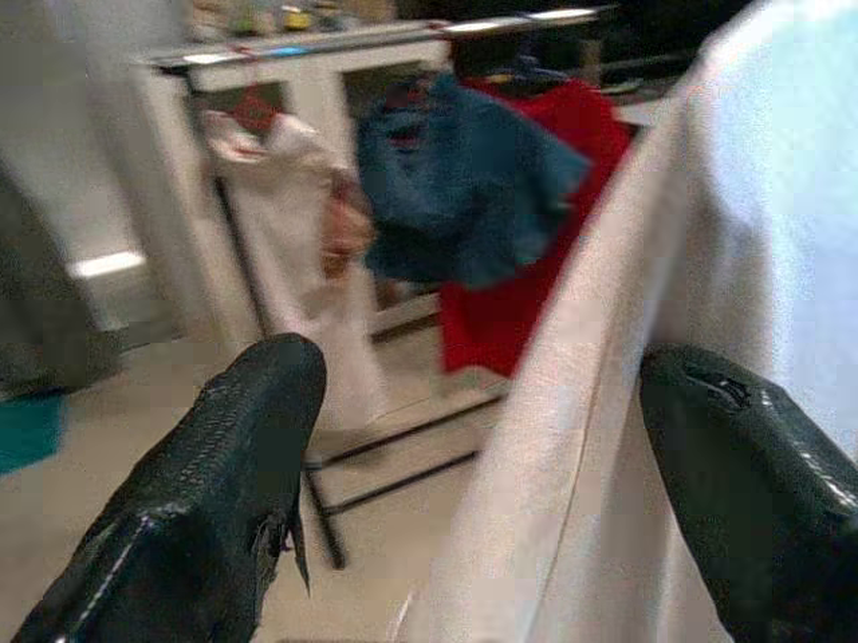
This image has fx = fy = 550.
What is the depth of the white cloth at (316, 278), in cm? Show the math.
Physical size ≈ 51.5 cm
Edges: (268, 135), (365, 424)
Size in pixels = √((365 - 268)² + (424 - 135)²) = 305 px
Distance from the camera = focal length × physical size / size in pixels = 550 × 51.5 / 305 = 92.9 cm
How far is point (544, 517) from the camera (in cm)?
10.0
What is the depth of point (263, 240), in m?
0.886
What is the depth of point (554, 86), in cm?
96.2
